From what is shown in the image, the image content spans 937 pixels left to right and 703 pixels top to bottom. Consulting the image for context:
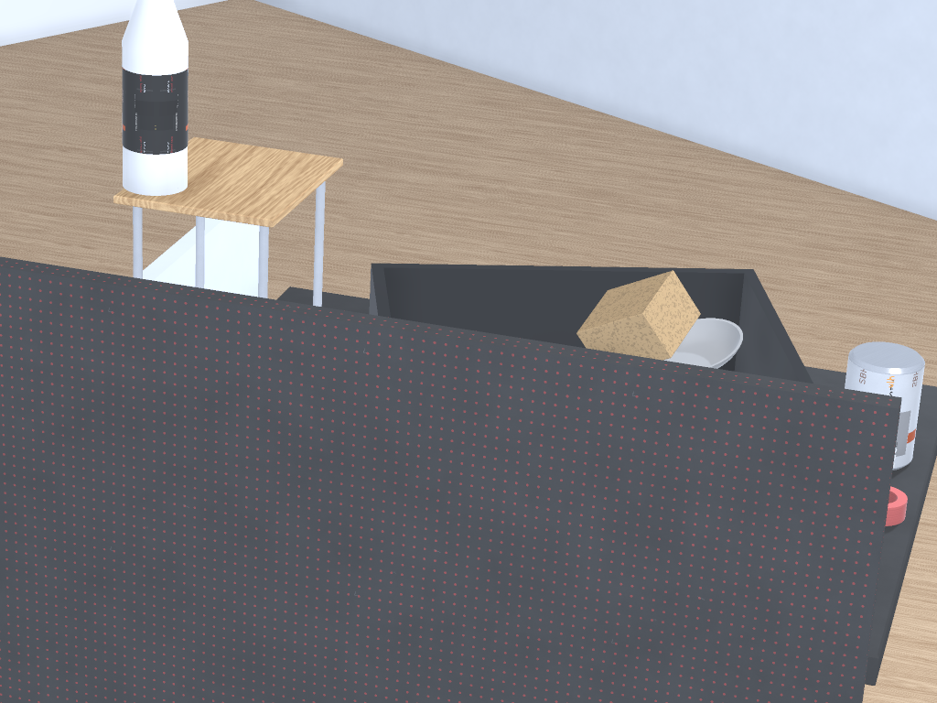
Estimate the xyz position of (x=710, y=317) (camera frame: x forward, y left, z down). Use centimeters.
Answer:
(257.9, -25.3, -3.6)

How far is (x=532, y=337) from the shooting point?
8.435ft

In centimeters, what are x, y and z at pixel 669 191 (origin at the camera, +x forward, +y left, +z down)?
(525.4, -42.8, -34.0)

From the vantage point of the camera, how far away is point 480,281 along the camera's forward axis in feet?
8.338

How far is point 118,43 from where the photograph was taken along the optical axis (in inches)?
239.17

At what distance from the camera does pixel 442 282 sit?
8.327ft

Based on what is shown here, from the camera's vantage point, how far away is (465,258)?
4.825 meters

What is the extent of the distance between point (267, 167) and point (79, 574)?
57.4 centimetres

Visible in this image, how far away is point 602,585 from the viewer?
179.1 cm

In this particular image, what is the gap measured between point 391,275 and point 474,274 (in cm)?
8.6

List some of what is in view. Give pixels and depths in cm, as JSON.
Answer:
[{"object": "box", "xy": [641, 319], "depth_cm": 235.4}]

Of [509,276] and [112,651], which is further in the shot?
[509,276]

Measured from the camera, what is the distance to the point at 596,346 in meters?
2.404

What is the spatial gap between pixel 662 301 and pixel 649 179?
2968 mm

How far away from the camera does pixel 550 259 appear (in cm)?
484.4

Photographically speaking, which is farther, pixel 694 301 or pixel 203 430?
pixel 694 301

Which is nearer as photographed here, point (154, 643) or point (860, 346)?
point (154, 643)

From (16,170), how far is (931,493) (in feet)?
7.114
